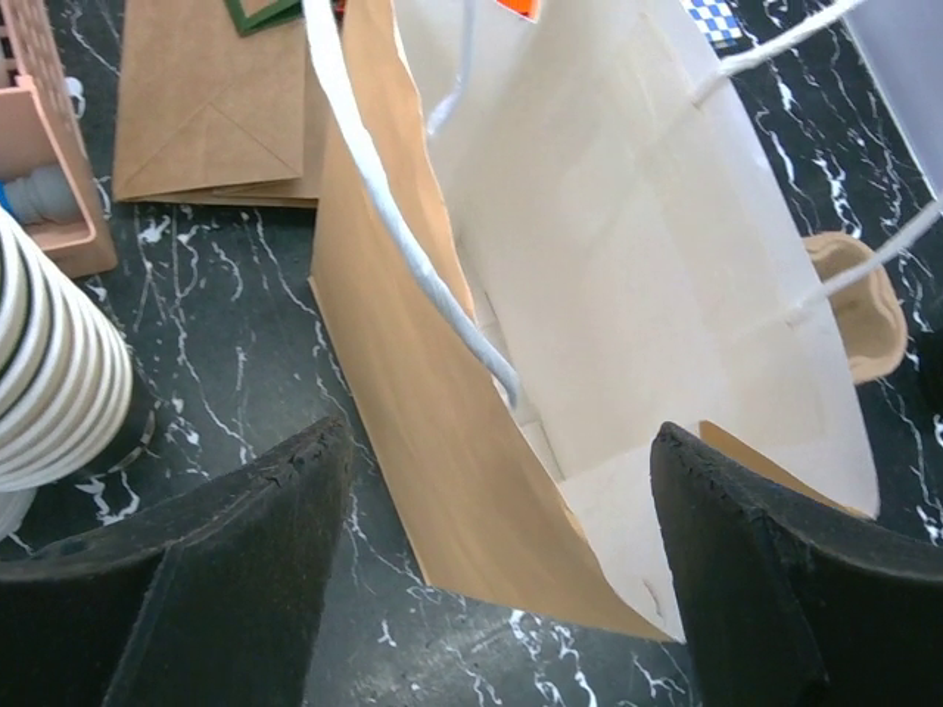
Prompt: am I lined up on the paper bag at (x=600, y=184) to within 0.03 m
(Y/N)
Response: N

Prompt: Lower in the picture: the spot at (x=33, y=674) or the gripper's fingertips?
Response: the spot at (x=33, y=674)

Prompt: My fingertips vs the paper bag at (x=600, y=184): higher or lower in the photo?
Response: lower

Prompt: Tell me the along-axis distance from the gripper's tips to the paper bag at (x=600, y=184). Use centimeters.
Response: 14.0 cm

